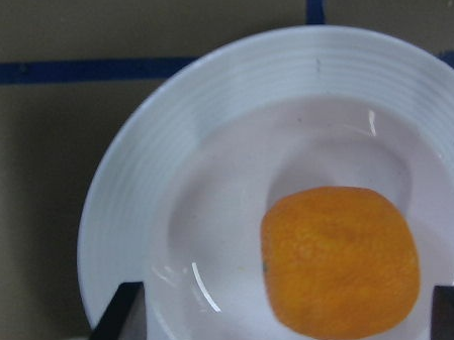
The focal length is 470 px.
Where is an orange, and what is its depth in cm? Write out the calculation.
Pixel: (340, 262)
Edges: (264, 272), (417, 253)
Size in pixels = √((417 - 264)² + (272 - 253)²) = 154 px
Physical size ≈ 6.7 cm
Distance from the camera = focal length · physical size / size in pixels = 470 · 6.7 / 154 = 20.4 cm
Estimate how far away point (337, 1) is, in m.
0.230
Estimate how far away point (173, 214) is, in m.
0.225
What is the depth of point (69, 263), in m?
0.247
